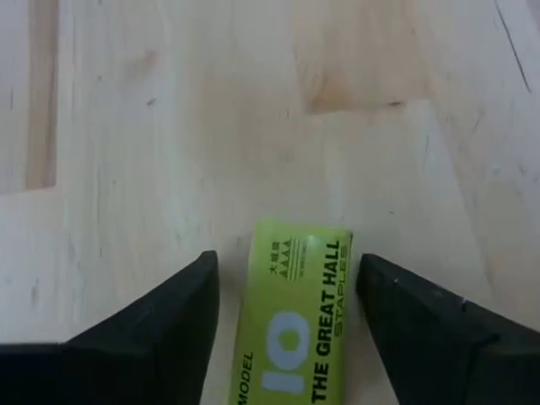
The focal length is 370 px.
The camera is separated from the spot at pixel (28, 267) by 11.7 cm.
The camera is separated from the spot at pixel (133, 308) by 7.0 cm.
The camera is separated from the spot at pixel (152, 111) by 13.0 cm.
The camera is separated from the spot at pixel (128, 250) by 11.7 cm.
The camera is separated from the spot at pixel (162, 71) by 13.4 cm.
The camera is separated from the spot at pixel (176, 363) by 6.7 cm.
